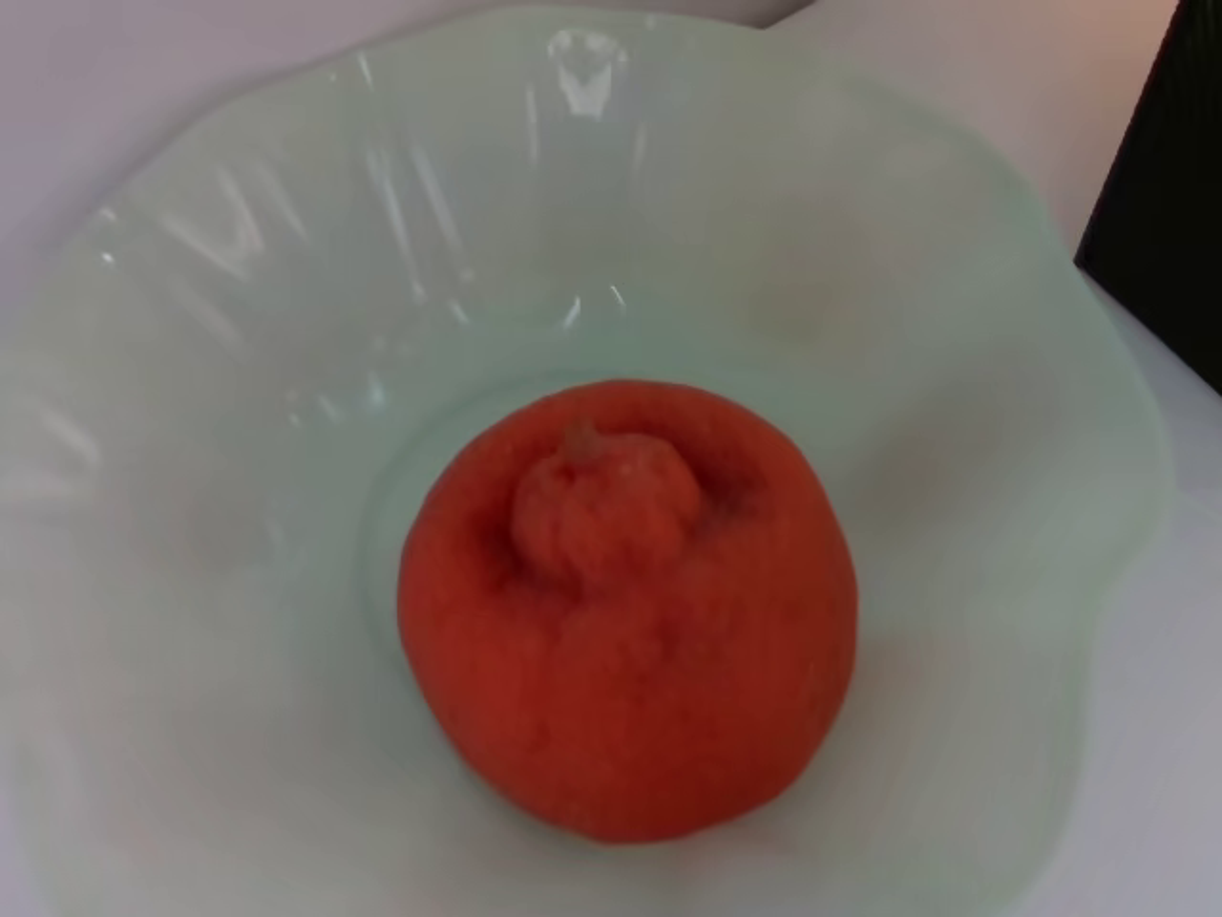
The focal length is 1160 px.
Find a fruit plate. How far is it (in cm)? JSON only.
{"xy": [1070, 440], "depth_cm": 21.3}
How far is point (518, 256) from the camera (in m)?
0.28
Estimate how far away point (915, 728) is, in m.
0.21
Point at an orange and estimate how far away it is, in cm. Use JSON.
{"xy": [631, 612], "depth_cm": 18.4}
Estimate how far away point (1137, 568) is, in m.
0.25
